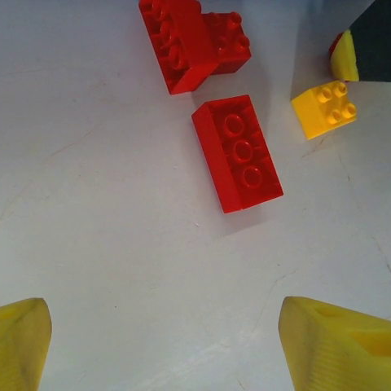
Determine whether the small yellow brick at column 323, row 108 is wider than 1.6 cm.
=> Yes.
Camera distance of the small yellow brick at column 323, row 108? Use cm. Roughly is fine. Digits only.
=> 21
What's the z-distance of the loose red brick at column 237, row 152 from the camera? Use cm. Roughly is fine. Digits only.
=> 18
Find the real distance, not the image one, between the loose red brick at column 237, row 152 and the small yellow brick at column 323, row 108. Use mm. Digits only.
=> 81
